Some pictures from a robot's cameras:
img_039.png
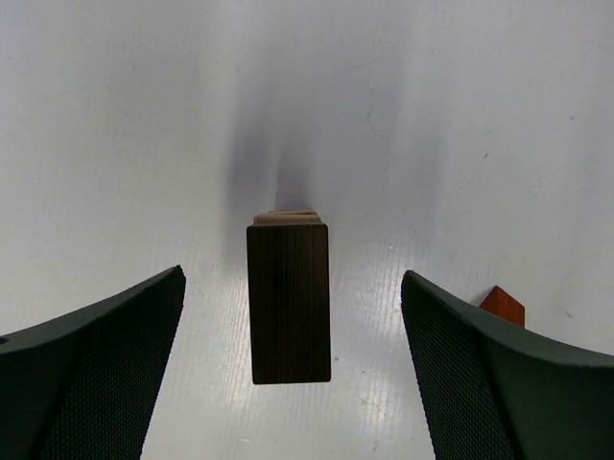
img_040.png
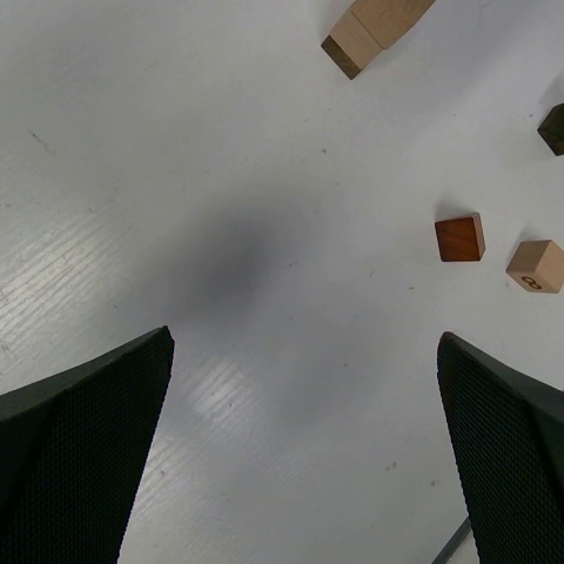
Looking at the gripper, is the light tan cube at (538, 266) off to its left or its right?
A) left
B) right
B

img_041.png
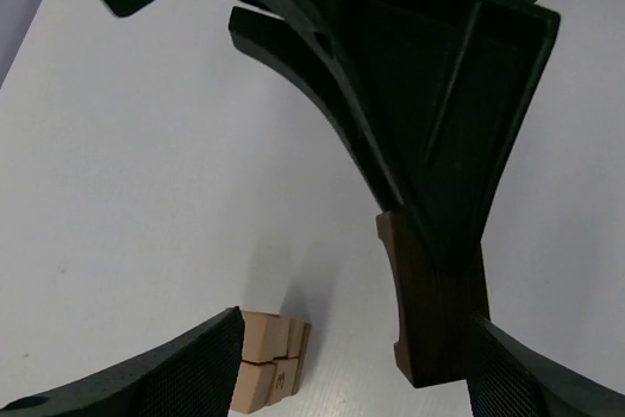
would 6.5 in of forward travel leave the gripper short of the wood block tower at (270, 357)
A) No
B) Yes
A

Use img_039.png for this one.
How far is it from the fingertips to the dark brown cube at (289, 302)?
0.6 in.

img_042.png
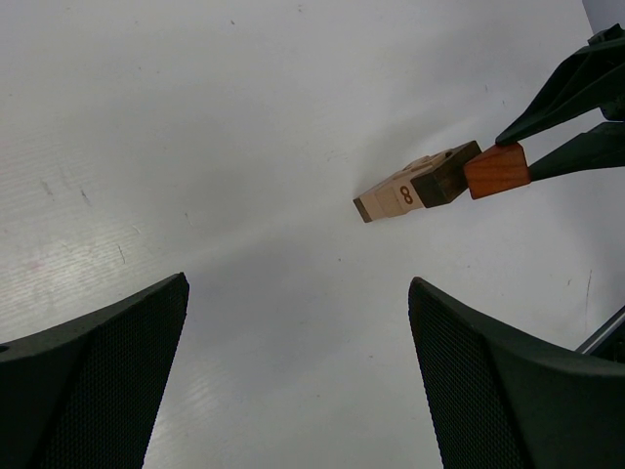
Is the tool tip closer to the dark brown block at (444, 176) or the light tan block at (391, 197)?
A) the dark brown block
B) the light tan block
A

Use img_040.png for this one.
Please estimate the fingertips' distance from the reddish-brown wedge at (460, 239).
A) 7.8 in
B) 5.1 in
A

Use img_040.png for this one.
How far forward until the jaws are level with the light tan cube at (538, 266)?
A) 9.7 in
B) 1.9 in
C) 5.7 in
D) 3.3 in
C

